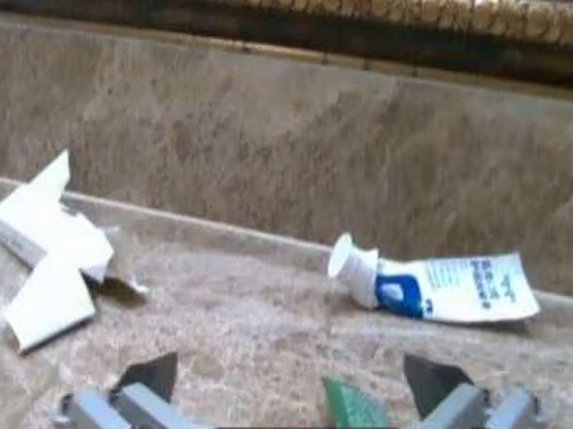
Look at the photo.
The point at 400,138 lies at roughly 430 millimetres from the camera.
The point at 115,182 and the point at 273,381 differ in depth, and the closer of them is the point at 273,381.
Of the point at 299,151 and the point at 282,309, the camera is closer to the point at 282,309.
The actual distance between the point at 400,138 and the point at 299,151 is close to 86 millimetres.
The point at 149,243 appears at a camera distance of 433 millimetres.
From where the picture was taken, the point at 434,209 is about 432 millimetres away.
